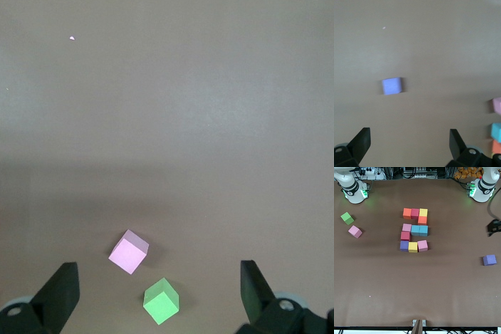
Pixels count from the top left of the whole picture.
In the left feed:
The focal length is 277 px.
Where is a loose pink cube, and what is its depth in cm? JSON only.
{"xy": [128, 252], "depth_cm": 60.7}
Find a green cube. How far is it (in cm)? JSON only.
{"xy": [161, 300], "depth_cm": 61.9}
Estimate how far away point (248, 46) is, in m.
0.61
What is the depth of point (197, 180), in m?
0.64
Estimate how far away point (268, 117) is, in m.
0.63
